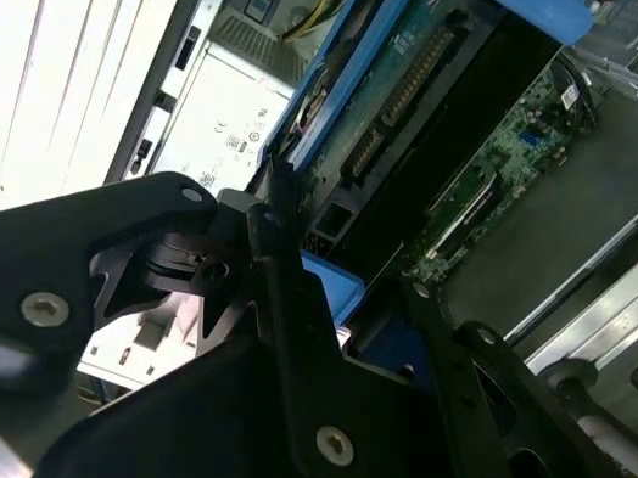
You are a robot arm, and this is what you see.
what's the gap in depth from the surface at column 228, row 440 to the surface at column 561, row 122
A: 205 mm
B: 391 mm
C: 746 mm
B
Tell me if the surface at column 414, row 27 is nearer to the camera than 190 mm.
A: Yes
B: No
A
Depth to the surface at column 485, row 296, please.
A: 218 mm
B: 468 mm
B
